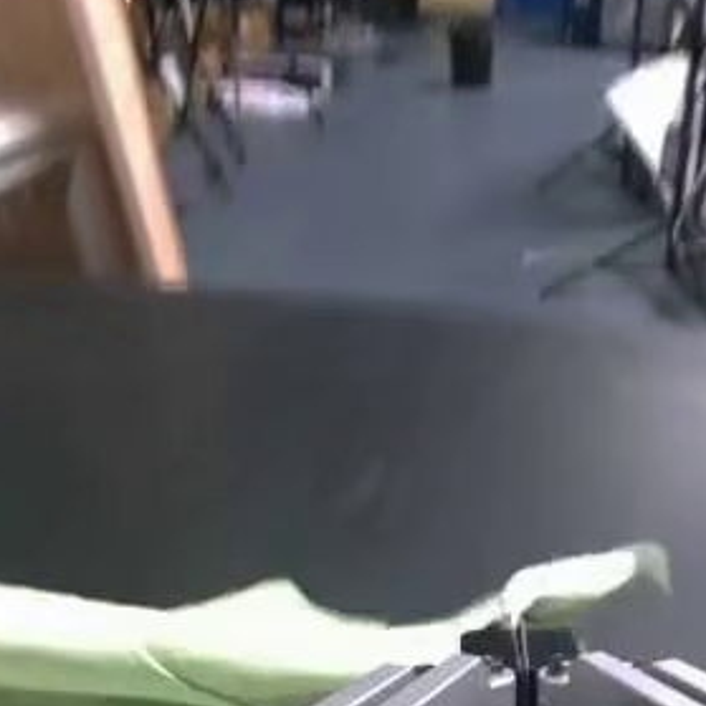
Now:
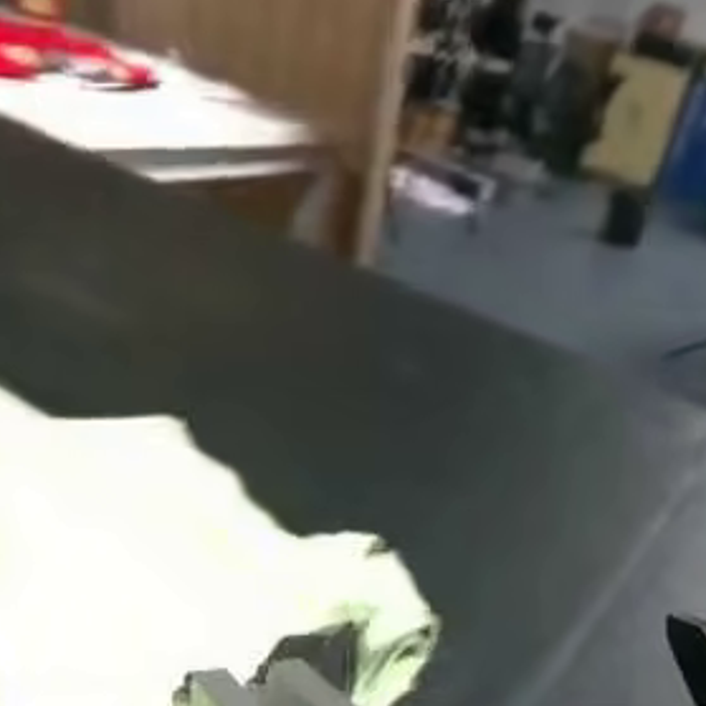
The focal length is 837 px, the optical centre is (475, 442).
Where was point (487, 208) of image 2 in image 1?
[329, 93]
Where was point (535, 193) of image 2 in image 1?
[375, 59]
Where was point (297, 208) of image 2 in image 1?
[68, 197]
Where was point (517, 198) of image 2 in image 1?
[358, 71]
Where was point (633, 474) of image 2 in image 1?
[280, 397]
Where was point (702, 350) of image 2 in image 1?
[572, 167]
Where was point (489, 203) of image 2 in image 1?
[331, 87]
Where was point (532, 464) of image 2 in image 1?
[180, 423]
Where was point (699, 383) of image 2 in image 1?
[580, 199]
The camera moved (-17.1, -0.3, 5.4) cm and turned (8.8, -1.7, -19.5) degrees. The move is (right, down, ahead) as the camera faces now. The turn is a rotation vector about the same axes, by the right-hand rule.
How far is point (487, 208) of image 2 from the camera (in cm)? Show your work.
Match in image 1: (329, 93)
Lens distortion: small
Without the rotation = (329, 93) rotated by (-8.8, 1.7, 19.5) degrees = (458, 212)
Parallax in x = 458 - 487 = -29 px
Pixels from centre = 458 - 475 = -17 px
Depth = (focal length × move right - pixels from centre × move ahead) / parallax = (837 × (-17.1) - (-17) × 5.4) / (-29) = (-14312.7 - (-91.8)) / (-29) = -14220.9 / (-29) = 490.4 cm
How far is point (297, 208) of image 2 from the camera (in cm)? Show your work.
Match in image 1: (68, 197)
Lens distortion: small
Without the rotation = (68, 197) rotated by (-8.8, 1.7, 19.5) degrees = (192, 222)
Parallax in x = 192 - 297 = -105 px
Pixels from centre = 192 - 475 = -283 px
Depth = (focal length × move right - pixels from centre × move ahead) / parallax = (837 × (-17.1) - (-283) × 5.4) / (-105) = (-14312.7 - (-1528.2)) / (-105) = -12784.5 / (-105) = 121.8 cm
